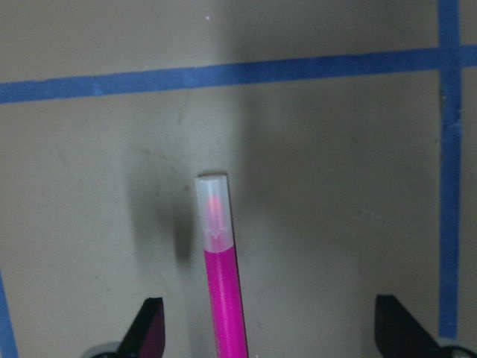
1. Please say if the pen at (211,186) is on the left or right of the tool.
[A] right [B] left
[B]
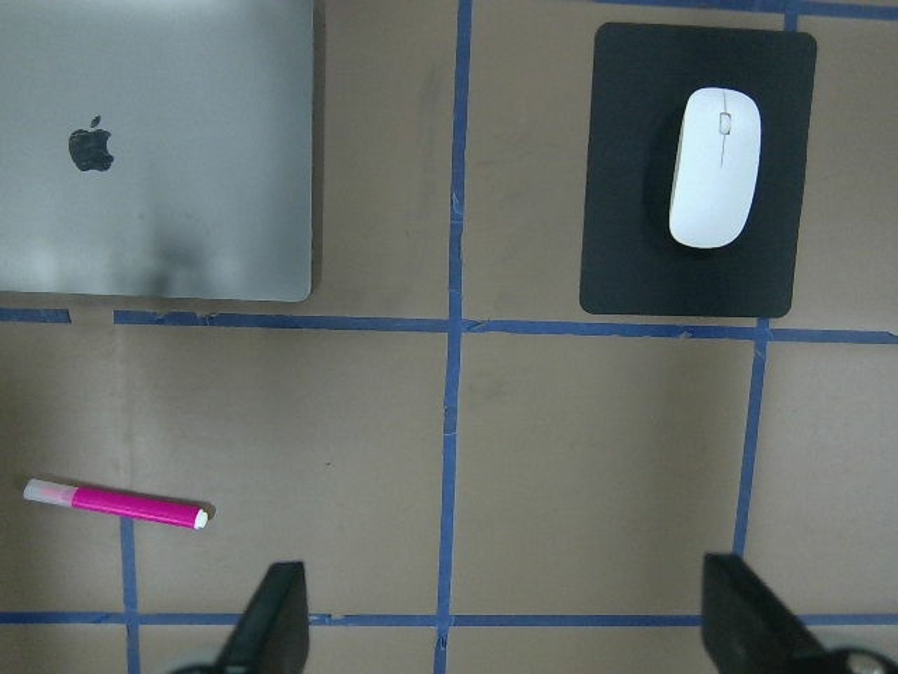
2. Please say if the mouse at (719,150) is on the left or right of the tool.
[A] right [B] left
[A]
